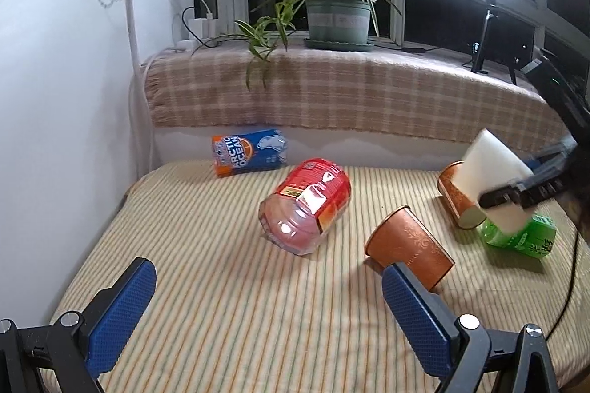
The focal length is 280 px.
- If a cloth were dragged sideways across the view toward the right, which would be the final one it met, the red can near (307, 206) or the white cup? Answer in JSON.
- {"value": "the white cup"}
- In a camera coordinate system whose z axis points into the scene, would the red can near (307, 206) sit at a lower z than the potted plant? Answer in JSON.
- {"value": "yes"}
- Pulling the white cup to centre it in the picture: is the leading edge its left or right side? Answer in JSON.
- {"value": "left"}
- If a sensor reports each object's distance from the lens in meters, which reading would be higher, the potted plant or the white cup? Answer in JSON.
- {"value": "the potted plant"}
- In a top-to-bottom list of what's in the photo, would the potted plant be placed ahead of the red can near (307, 206)? Answer in JSON.
- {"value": "yes"}
